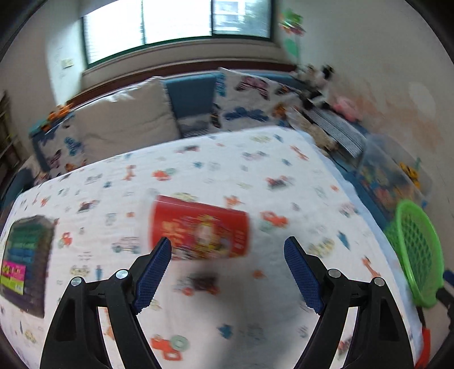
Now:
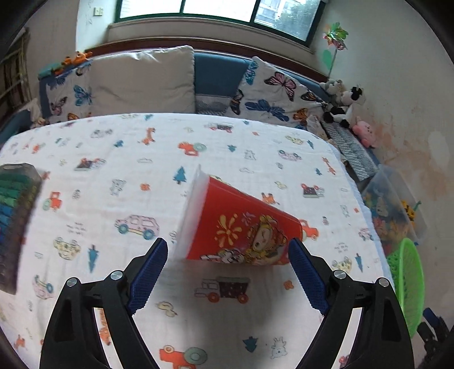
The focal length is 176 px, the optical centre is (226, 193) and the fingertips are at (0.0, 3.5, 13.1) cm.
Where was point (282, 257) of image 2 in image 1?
[233, 248]
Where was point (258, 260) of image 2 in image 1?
[210, 253]
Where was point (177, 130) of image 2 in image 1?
[152, 162]
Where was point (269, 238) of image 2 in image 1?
[212, 233]
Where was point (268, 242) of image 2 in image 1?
[212, 237]
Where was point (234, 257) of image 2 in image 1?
[188, 253]
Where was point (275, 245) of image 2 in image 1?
[219, 238]
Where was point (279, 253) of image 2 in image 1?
[227, 245]
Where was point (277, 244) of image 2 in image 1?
[221, 237]
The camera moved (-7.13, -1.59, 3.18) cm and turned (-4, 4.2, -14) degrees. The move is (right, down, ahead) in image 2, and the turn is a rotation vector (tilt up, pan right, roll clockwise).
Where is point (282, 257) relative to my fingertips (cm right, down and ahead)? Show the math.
Same point in image 1: (233, 248)
Lens distortion: small
Without the rotation = (233, 248) rotated by (4, -4.2, 14) degrees = (208, 234)
Shift in x = 208 - 282 = -74 px
Pixels from centre = 208 - 226 = -18 px
Depth = (focal length * move right - pixels from centre * move ahead) / shift = (176 * (-7.13) - (-18) * 3.18) / (-74) = (-1254.88 - (-57.24)) / (-74) = -1197.64 / (-74) = 16.2 cm
Right of the camera ≈ 5.6 cm
Down from the camera ≈ 6.5 cm
From the fingertips = (right, down, depth) - fingertips = (5.6, 6.5, 16.2) - (0.0, 3.5, 13.1) = (5.6, 3.0, 3.1) cm
Would closing now pinch that exact spot? no
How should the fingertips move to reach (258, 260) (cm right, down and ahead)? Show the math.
Same point in image 1: (210, 253)
Lens distortion: small
Without the rotation = (210, 253) rotated by (4, -4.2, 14) degrees = (185, 233)
Shift in x = 185 - 258 = -73 px
Pixels from centre = 185 - 226 = -41 px
Depth = (focal length * move right - pixels from centre * move ahead) / shift = (176 * (-7.13) - (-41) * 3.18) / (-73) = (-1254.88 - (-130.38)) / (-73) = -1124.5 / (-73) = 15.4 cm
Right of the camera ≈ 3.0 cm
Down from the camera ≈ 6.2 cm
From the fingertips = (right, down, depth) - fingertips = (3.0, 6.2, 15.4) - (0.0, 3.5, 13.1) = (3.0, 2.7, 2.3) cm
Would closing now pinch that exact spot? no
